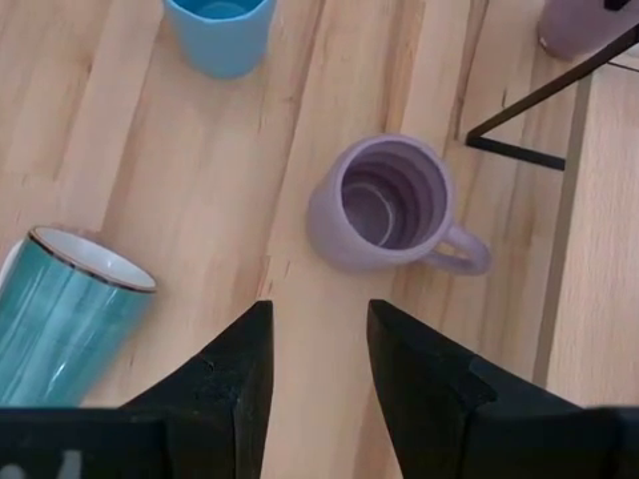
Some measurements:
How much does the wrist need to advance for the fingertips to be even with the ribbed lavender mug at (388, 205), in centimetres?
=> Roughly 25.6cm
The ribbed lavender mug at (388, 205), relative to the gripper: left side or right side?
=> Right
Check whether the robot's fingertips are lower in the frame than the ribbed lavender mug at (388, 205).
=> Yes
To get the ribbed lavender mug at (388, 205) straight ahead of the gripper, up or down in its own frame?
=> Down
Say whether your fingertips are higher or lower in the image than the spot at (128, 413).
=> Higher
